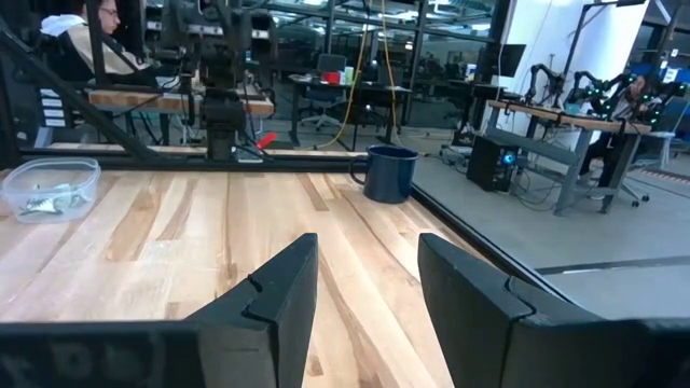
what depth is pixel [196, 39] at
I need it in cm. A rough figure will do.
About 51 centimeters.
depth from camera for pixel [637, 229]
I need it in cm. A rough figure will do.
About 283 centimeters.
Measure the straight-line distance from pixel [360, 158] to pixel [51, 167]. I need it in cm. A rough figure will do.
About 58 centimeters.
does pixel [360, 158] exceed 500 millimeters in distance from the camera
Yes.
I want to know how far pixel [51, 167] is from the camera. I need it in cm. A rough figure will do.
About 55 centimeters.
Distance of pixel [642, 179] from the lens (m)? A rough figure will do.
About 3.89 meters.
